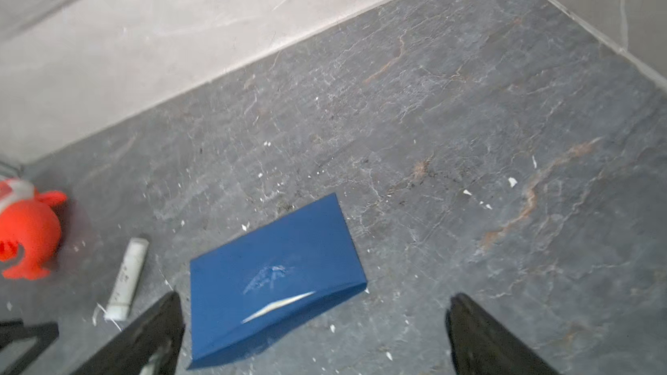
1. How much farther forward along the gripper's axis is the dark blue envelope than the fingertips?
16.8 cm
2. How far forward of the tool tip is the white glue stick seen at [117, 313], along the tool axis?
16.8 cm
3. Right or left: which way to slide the gripper toward the dark blue envelope?
left
